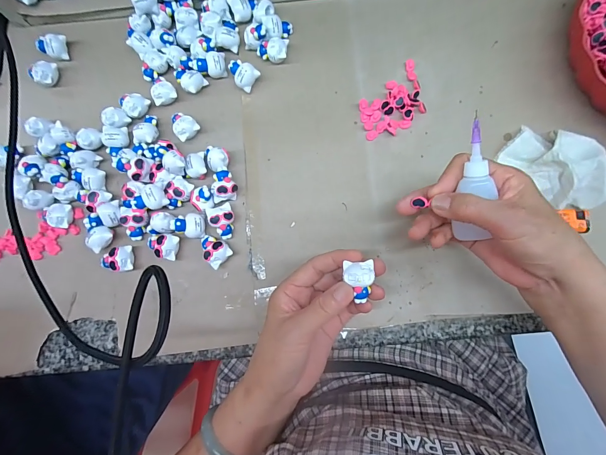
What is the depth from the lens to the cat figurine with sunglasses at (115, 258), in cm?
30.9
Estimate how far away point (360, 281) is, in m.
0.242
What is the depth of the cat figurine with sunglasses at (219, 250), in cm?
30.7
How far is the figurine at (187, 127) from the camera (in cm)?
32.8
